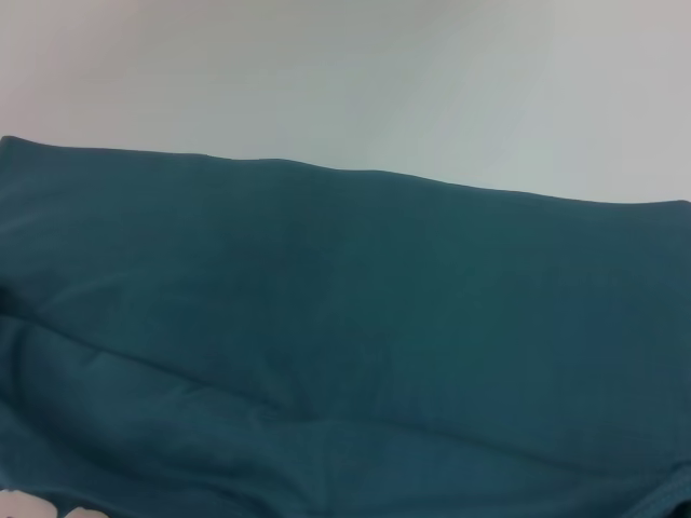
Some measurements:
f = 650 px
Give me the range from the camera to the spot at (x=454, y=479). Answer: 0.307 meters.
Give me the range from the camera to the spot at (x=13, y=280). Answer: 0.437 meters.
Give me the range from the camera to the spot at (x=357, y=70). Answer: 0.549 meters.
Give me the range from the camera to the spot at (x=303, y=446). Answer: 0.327 meters.
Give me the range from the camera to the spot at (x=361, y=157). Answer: 0.474 meters.
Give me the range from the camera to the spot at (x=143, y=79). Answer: 0.576 meters.
